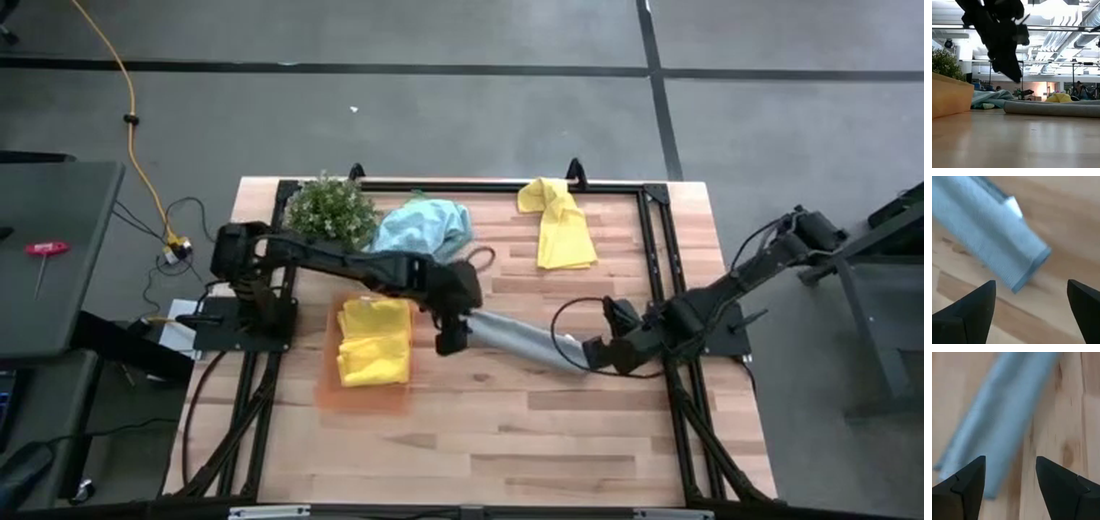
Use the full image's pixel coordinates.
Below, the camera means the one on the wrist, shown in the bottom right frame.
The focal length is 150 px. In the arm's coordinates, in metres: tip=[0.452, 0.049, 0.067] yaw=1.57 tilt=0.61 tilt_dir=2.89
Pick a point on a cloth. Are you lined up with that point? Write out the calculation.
Cloth: pixel (994, 422)
Going straight down, the gripper lands at: (997, 467)
Offset right in the picture ~ -0.005 m
Offset up in the picture ~ 0.057 m
Picture right, in the arm's axes = (cos(yaw), sin(yaw)) = (cos(1.57), sin(1.57)) = (0.001, 1.000)
Picture up, in the arm's axes = (-sin(yaw), cos(yaw)) = (-1.000, 0.001)
Move = offset right * picture right + offset up * picture up = -0.005 * (0.001, 1.000) + 0.057 * (-1.000, 0.001) = (-0.057, -0.005) m
Goal = tip + move = (0.452, 0.049) + (-0.057, -0.005) = (0.395, 0.044) m
Length of the move = sqrt((-0.057)**2 + (-0.005)**2) = 0.057 m
Lined up (within 0.02 m)? 0.057 >= 0.02, so no
